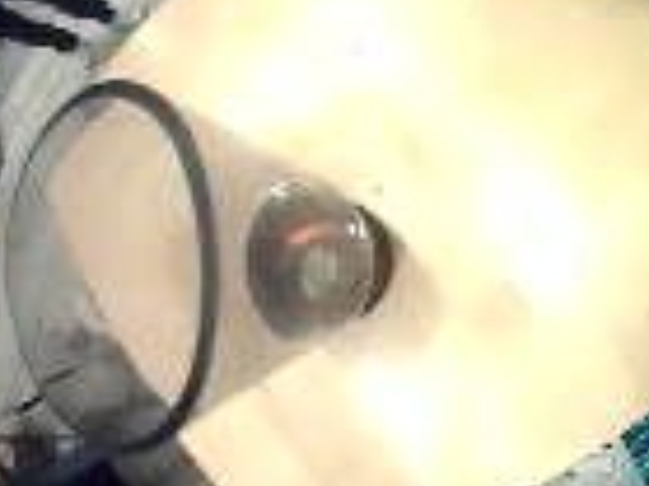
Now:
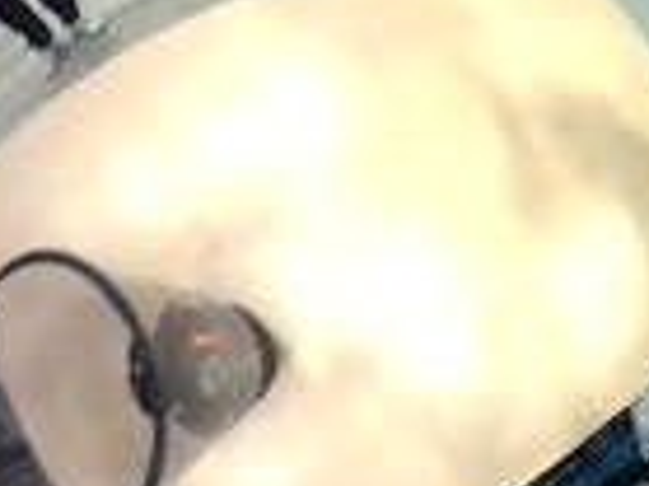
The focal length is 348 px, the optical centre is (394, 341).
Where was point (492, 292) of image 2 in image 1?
[627, 146]
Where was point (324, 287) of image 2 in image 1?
[430, 164]
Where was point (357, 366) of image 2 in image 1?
[481, 248]
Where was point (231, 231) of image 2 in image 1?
[317, 127]
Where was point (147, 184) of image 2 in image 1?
[221, 108]
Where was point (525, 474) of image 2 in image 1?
out of view
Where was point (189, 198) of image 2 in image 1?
[266, 108]
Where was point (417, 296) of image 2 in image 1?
[540, 159]
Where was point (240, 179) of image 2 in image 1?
[315, 75]
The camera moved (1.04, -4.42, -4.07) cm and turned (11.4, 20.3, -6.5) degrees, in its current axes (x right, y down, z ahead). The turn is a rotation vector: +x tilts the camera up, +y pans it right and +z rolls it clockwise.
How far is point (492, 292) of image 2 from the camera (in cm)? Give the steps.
Match in image 1: (627, 146)
Lens distortion: too large to triangulate
Depth ~ 39.1 cm
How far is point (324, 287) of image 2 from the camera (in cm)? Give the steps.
Match in image 1: (430, 164)
Lens distortion: too large to triangulate
Depth ~ 35.5 cm
